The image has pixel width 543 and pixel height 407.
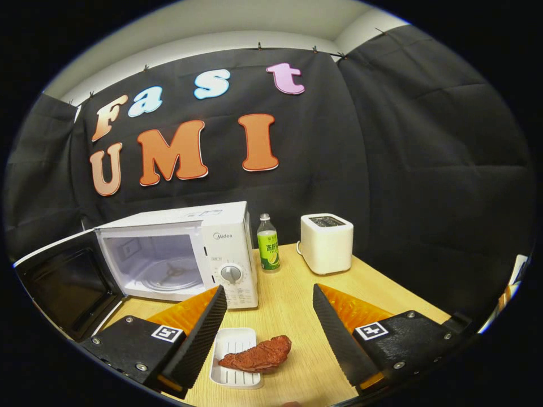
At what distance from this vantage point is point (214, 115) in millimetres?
740

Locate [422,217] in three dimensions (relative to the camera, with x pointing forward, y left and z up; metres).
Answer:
(0.594, -0.672, -0.064)

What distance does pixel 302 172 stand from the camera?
2.739 ft

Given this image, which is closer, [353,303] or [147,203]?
[353,303]

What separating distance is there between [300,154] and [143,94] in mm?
992

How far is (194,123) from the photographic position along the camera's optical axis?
0.726 metres

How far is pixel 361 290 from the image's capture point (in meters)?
0.361

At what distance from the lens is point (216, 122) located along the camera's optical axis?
2.447ft

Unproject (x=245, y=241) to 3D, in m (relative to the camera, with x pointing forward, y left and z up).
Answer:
(0.330, 0.049, -0.081)

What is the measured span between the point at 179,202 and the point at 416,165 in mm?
1109

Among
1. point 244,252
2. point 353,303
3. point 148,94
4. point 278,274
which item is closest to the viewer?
point 353,303

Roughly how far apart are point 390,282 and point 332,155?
704mm

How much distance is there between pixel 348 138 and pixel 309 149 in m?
0.251

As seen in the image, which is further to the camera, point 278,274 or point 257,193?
point 257,193

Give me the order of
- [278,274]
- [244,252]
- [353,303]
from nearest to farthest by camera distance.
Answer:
[353,303] < [244,252] < [278,274]

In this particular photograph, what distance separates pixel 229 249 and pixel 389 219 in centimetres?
81.9

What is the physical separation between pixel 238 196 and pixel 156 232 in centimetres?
49.2

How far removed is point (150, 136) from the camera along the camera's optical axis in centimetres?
69.8

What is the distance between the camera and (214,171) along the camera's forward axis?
77.8 centimetres

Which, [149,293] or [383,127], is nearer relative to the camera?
[149,293]

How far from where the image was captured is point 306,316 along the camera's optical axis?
0.306 metres

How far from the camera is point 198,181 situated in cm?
77.3

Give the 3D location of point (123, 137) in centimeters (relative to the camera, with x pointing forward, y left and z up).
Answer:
(67.3, 79.8, 41.4)
